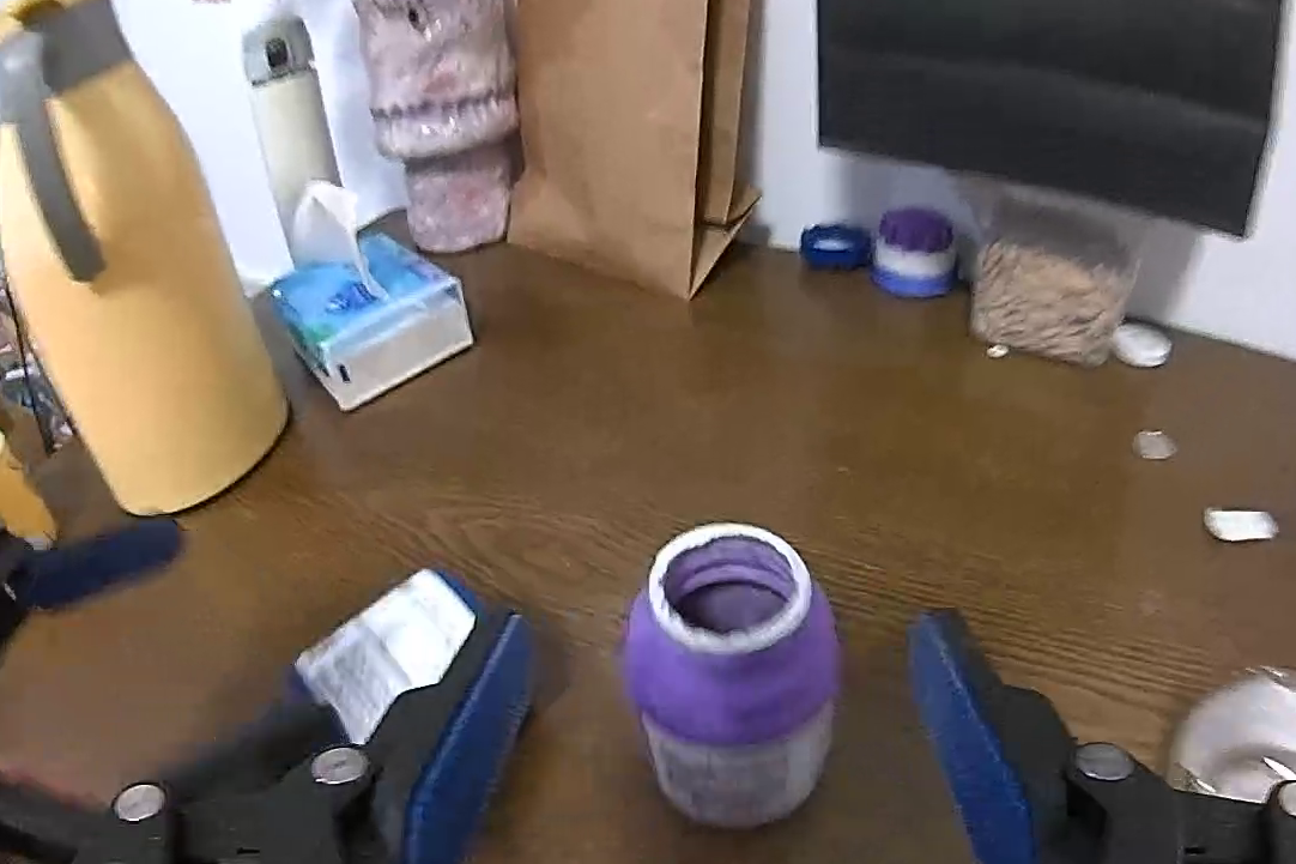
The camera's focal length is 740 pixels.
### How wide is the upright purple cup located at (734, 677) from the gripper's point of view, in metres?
Something like 0.060 m.

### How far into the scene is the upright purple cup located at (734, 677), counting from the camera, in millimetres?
Close to 178 mm.

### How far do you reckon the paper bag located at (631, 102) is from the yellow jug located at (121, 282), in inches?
My estimate is 13.7 in.

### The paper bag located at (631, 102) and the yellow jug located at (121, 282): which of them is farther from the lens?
The paper bag.

